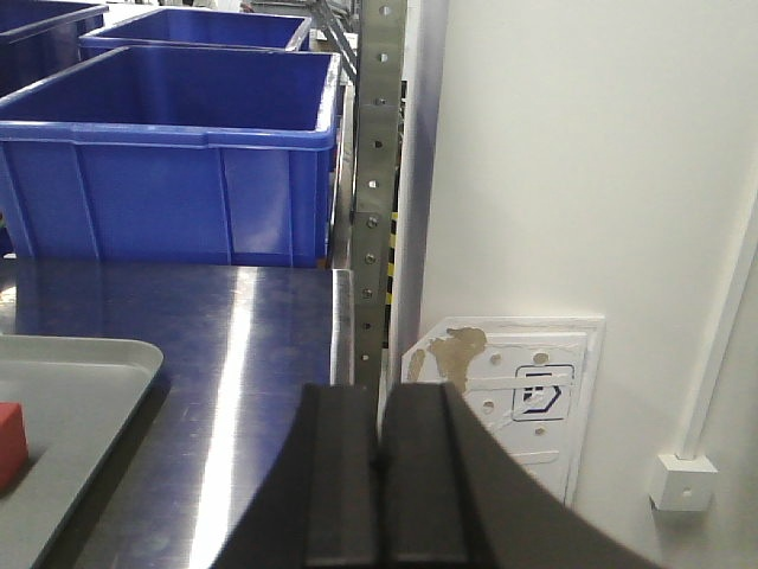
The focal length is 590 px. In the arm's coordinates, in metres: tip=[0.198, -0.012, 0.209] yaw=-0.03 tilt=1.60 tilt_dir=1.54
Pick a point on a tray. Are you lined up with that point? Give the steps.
Tray: pixel (83, 379)
Going straight down, the gripper lands: below the picture
Error right in the picture ~ -0.188 m
Error up in the picture ~ 0.240 m
Picture right, in the arm's axes = (cos(yaw), sin(yaw)) = (cos(-0.03), sin(-0.03)) = (1.000, -0.030)
Picture up, in the arm's axes = (-sin(yaw), cos(yaw)) = (0.030, 1.000)
Move = error right * picture right + error up * picture up = -0.188 * (1.000, -0.030) + 0.240 * (0.030, 1.000) = (-0.181, 0.246) m
New position = tip + move = (0.198, -0.012) + (-0.181, 0.246) = (0.017, 0.234) m
Length of the move = sqrt((-0.181)**2 + 0.246**2) = 0.305 m
Lined up (within 0.02 m)? 0.305 >= 0.02, so no
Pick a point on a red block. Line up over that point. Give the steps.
Red block: pixel (10, 441)
Going straight down, the gripper lands: below the picture
Error right in the picture ~ -0.182 m
Error up in the picture ~ 0.151 m
Picture right, in the arm's axes = (cos(yaw), sin(yaw)) = (cos(-0.03), sin(-0.03)) = (1.000, -0.030)
Picture up, in the arm's axes = (-sin(yaw), cos(yaw)) = (0.030, 1.000)
Move = error right * picture right + error up * picture up = -0.182 * (1.000, -0.030) + 0.151 * (0.030, 1.000) = (-0.177, 0.156) m
New position = tip + move = (0.198, -0.012) + (-0.177, 0.156) = (0.021, 0.144) m
Length of the move = sqrt((-0.177)**2 + 0.156**2) = 0.236 m
Lined up before the move (within 0.02 m)? 0.236 >= 0.02, so no
